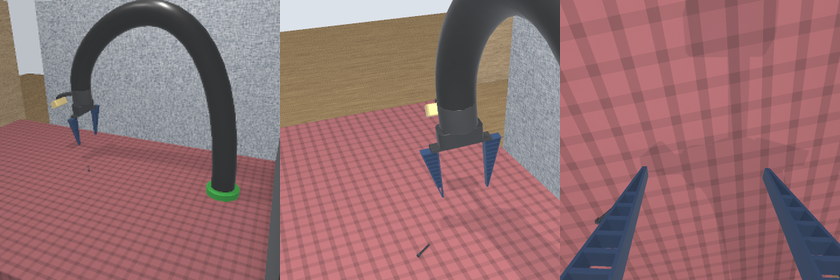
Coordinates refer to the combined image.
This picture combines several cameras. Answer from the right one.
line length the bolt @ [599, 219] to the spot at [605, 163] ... 7.4 centimeters
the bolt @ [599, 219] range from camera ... 21.5 centimeters
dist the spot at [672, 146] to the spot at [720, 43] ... 9.5 centimeters
